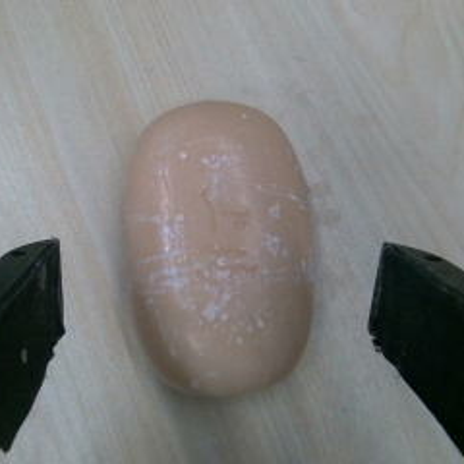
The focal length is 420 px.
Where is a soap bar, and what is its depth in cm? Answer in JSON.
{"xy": [217, 209], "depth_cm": 12.3}
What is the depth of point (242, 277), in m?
0.120
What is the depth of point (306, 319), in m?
0.125
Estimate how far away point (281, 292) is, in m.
0.121
